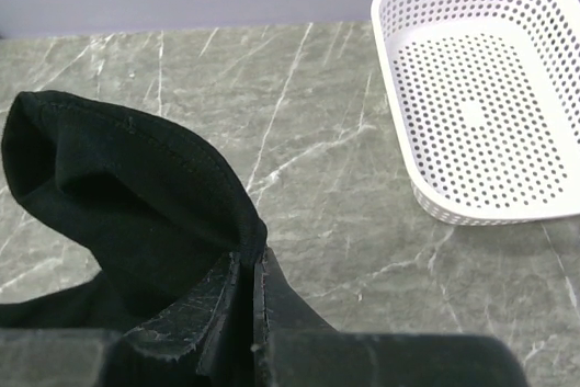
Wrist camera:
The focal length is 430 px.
What's the approach-axis offset to the black cloth at (x=118, y=178) from the fingertips, in millimeters? about 15 millimetres
Operator question: is the black cloth at (x=118, y=178) on the right of the gripper? (Y/N) N
